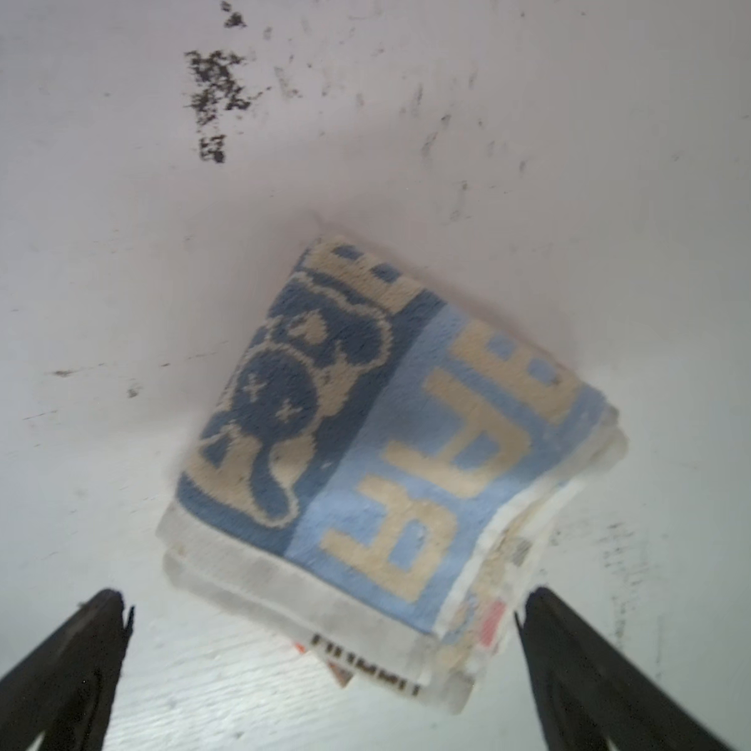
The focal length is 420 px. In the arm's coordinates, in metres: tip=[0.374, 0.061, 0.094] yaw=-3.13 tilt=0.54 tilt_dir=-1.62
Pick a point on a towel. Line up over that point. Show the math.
Towel: at (401, 442)
Where the gripper would land: (321, 534)
Offset right in the image ≈ 0.027 m
Offset up in the image ≈ 0.032 m
Image right, in the arm's axes = (cos(yaw), sin(yaw)) = (cos(-3.13), sin(-3.13)) = (-1.000, -0.012)
Image up, in the arm's axes = (-sin(yaw), cos(yaw)) = (0.012, -1.000)
Move = offset right * image right + offset up * image up = 0.027 * (-1.000, -0.012) + 0.032 * (0.012, -1.000) = (-0.027, -0.032) m
Goal = tip + move = (0.374, 0.061) + (-0.027, -0.032) = (0.347, 0.029) m
Distance to move = sqrt((-0.027)^2 + (-0.032)^2) = 0.042 m
Lined up already (within 0.02 m)? 0.042 >= 0.02, so no
